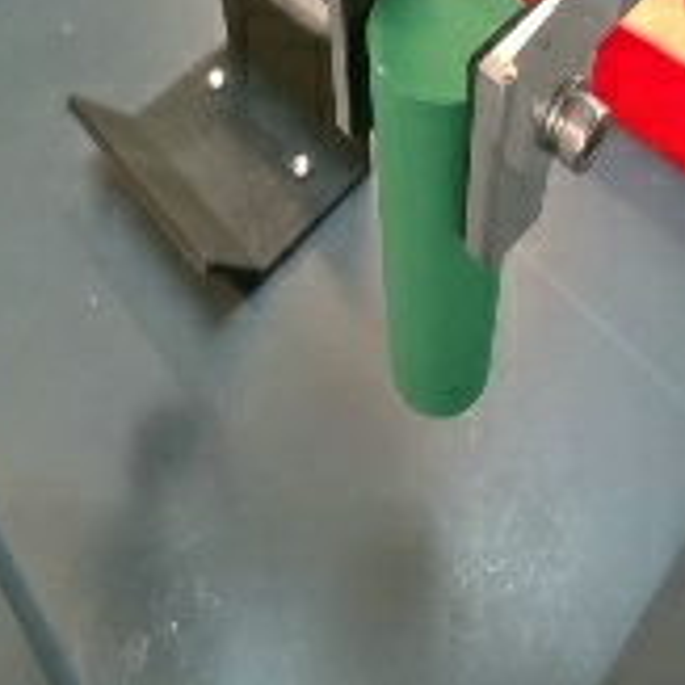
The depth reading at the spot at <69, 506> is 11.7 in.
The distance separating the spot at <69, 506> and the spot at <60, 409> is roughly 1.5 in.
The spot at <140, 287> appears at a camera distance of 13.4 in.
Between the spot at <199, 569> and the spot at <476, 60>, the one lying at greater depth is the spot at <199, 569>.
